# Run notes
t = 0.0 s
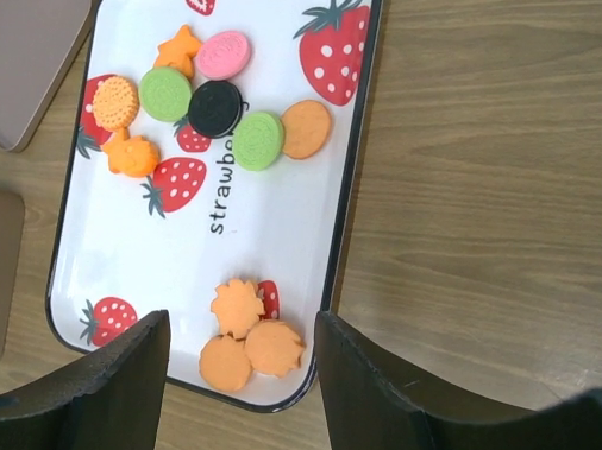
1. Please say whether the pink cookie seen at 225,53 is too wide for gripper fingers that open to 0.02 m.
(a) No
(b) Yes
b
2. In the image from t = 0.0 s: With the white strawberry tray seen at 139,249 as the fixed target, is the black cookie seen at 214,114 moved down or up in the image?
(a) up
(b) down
b
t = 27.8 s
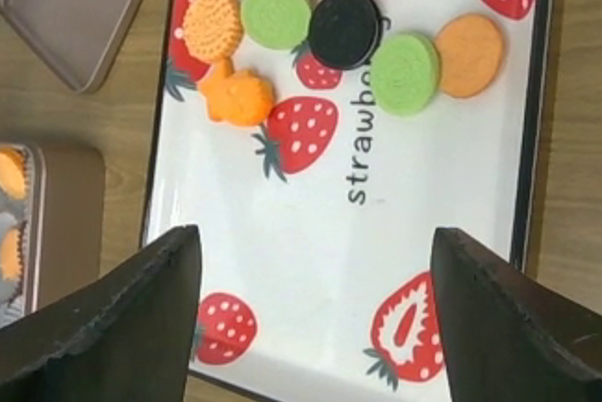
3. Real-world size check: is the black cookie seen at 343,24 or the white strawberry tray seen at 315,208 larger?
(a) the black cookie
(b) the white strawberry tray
b
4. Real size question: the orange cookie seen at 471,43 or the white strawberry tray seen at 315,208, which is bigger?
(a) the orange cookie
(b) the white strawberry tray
b
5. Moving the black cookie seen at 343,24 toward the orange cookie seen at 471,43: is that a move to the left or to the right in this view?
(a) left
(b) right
b
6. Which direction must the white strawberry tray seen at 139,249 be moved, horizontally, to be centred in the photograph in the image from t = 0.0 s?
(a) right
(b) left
a
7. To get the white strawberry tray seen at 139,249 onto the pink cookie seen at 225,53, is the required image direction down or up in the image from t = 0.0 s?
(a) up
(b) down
a
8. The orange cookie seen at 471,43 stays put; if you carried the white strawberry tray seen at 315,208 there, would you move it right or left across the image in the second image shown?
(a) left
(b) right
b
